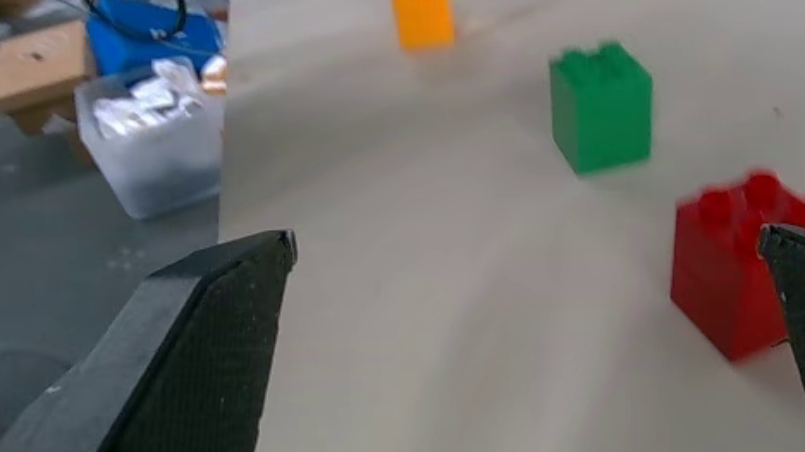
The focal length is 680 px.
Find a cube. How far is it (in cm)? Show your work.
Location: (602, 91)
Edges: (601, 47), (601, 169)
Size in pixels = 169 - 47 = 122 px
Actual size: about 4.8 cm
Distance = focal length * actual size / size in pixels = 680 * 4.8 / 122 = 26.8 cm
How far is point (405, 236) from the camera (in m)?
0.25
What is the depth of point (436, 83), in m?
0.35
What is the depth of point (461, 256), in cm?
23.7
